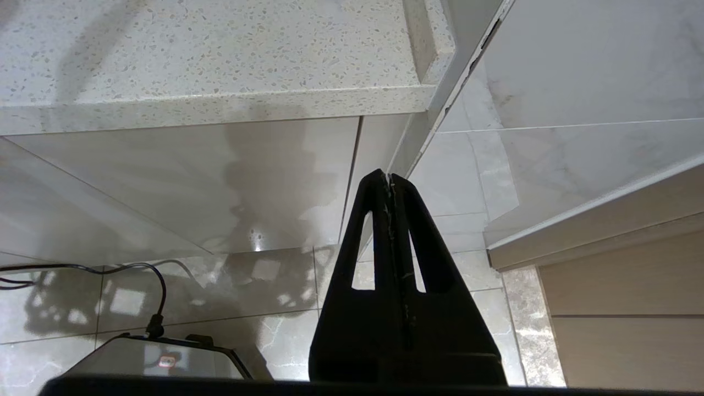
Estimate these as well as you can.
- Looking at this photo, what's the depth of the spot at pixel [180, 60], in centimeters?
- ~27.6cm
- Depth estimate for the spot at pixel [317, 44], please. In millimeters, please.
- ~291mm
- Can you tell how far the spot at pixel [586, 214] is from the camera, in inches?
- ~29.7in
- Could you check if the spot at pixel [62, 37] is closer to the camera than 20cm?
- no
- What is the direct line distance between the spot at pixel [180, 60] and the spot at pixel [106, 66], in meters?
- ~0.055m
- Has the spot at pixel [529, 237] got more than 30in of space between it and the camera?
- yes
